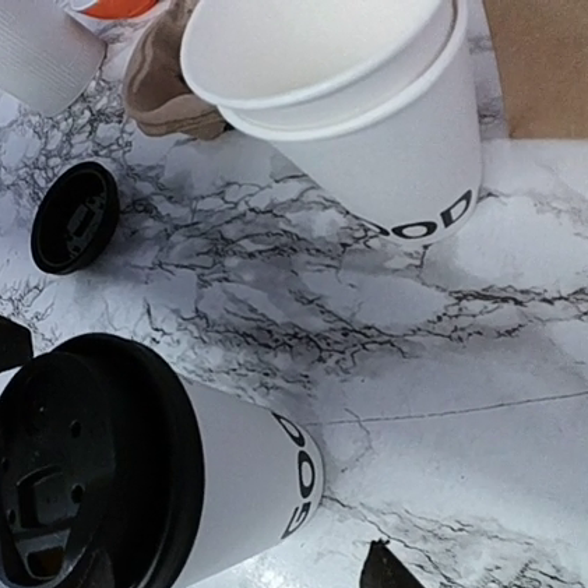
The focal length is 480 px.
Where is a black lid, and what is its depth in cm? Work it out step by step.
Pixel: (77, 217)
Endpoints: (49, 273), (103, 166)
Size in the image = √((103 − 49)² + (273 − 166)²) = 120 px
True size ≈ 8.8 cm
Depth = focal length × true size ÷ size in the image = 480 × 8.8 ÷ 120 = 35.2 cm
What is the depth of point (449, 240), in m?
0.201
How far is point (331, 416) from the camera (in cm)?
21.4
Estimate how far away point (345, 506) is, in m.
0.200
